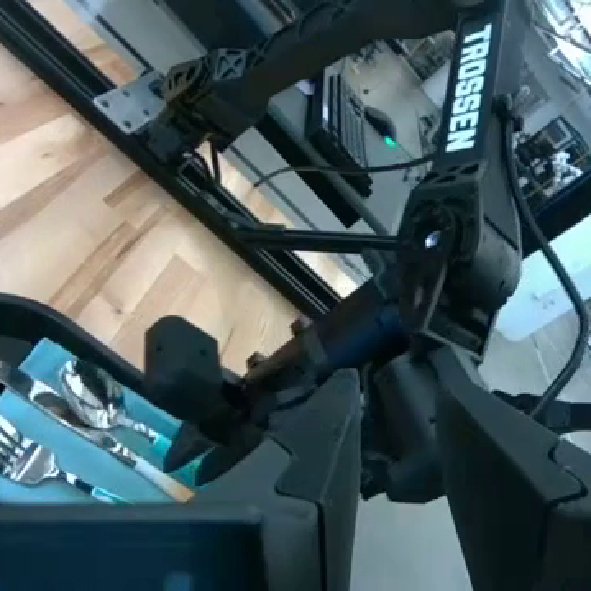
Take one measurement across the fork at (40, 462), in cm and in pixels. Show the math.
Actual size ≈ 2.4 cm
Edge pixels: (25, 483), (49, 450)
Apparent size = √((49 − 25)² + (483 − 450)²) = 41 px
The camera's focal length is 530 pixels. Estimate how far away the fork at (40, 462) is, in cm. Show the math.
Distance from the camera = focal length × actual size / apparent size = 530 × 2.4 / 41 = 31.0 cm
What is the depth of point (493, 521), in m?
0.08
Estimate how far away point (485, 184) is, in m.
0.29
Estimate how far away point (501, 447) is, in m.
0.07
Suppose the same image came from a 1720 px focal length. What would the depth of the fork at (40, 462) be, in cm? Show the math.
Distance from the camera = focal length × actual size / apparent size = 1720 × 2.4 / 41 = 100.7 cm
